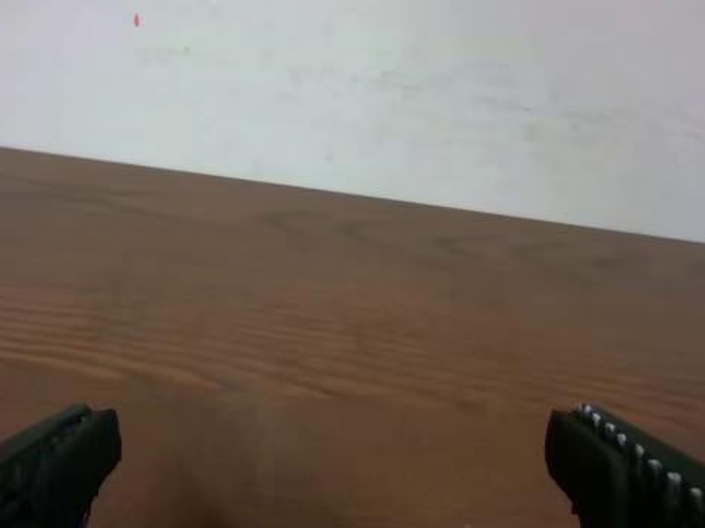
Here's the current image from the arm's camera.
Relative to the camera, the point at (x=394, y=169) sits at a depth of 23.7 inches.
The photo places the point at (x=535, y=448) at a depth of 12.3 inches.
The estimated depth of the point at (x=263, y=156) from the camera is 23.0 inches.
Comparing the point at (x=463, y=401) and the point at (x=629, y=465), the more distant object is the point at (x=463, y=401).
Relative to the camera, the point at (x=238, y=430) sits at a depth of 11.1 inches.
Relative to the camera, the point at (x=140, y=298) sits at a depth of 14.6 inches.
